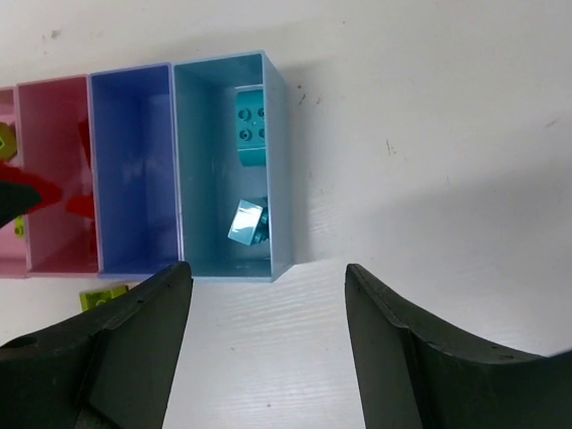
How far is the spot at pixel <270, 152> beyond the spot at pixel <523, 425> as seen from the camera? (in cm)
24.4
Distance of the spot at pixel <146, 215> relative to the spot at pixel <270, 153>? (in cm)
16.4
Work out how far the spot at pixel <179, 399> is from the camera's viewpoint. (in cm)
39.0
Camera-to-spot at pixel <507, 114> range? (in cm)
31.4
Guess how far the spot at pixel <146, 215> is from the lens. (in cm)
38.6
